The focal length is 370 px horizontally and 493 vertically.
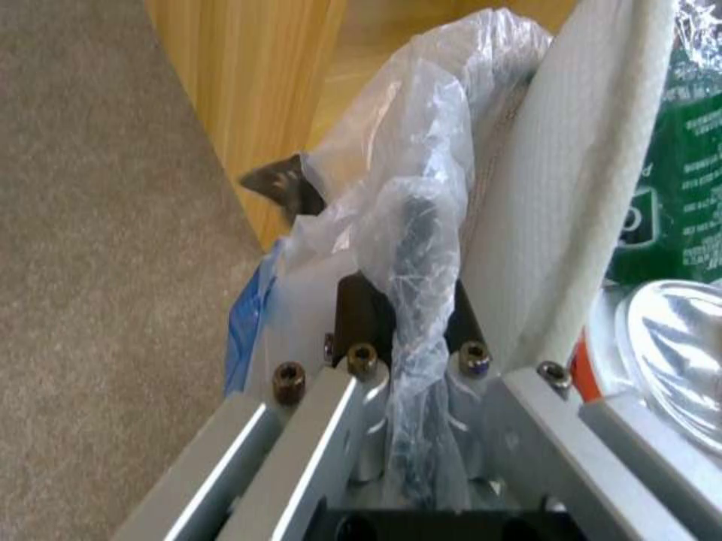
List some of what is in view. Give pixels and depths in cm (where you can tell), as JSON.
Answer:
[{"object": "green-labelled bottle", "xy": [678, 167], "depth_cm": 15.3}, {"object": "white slipper", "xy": [571, 187]}]

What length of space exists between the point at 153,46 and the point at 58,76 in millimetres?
152

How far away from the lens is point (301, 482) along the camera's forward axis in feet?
0.217

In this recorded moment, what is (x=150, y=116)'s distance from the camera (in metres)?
0.588

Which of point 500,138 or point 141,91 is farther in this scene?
point 141,91

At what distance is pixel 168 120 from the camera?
23.40 inches

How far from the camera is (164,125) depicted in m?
0.587

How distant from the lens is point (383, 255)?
0.402 ft

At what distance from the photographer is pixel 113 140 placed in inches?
21.60

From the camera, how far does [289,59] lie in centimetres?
35.9

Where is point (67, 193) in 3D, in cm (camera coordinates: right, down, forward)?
(-39.9, -8.0, 49.4)

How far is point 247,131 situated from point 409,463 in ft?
1.452

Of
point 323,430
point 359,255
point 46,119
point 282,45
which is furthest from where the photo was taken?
point 46,119

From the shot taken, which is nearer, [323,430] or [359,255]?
[323,430]

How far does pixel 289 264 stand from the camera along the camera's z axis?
0.166 meters

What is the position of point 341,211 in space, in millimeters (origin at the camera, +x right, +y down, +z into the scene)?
(-9, -20, 159)

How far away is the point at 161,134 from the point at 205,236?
162mm

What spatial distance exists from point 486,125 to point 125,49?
2.325ft
